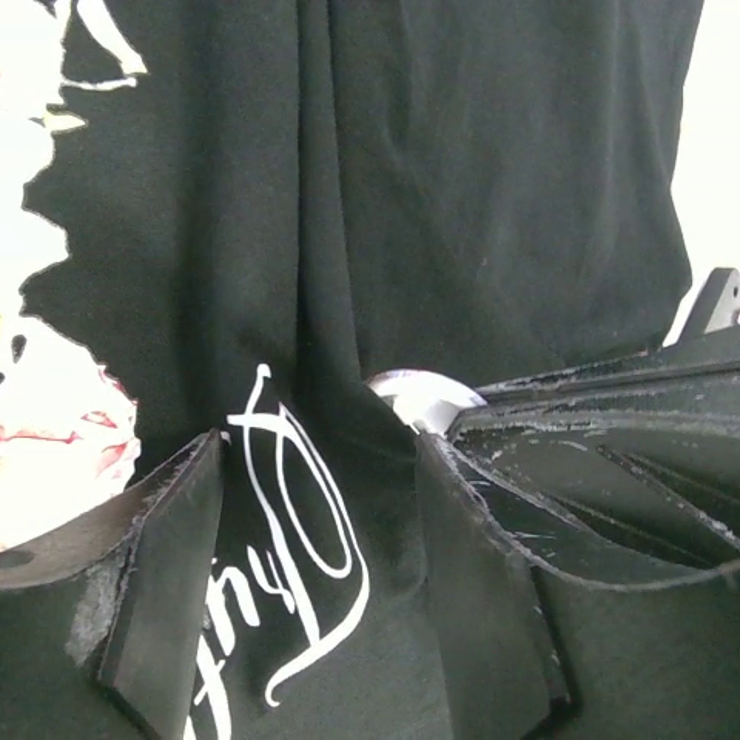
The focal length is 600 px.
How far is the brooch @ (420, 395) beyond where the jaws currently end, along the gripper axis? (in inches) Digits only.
0.3

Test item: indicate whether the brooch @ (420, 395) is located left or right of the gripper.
right

